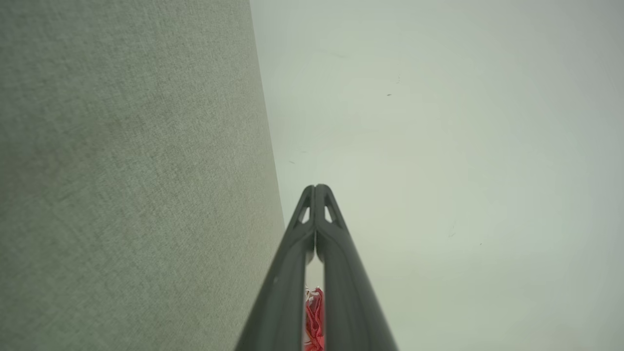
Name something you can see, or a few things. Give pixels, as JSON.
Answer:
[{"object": "garment", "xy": [314, 319]}]

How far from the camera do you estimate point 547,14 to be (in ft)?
1.110

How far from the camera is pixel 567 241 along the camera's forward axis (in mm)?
505
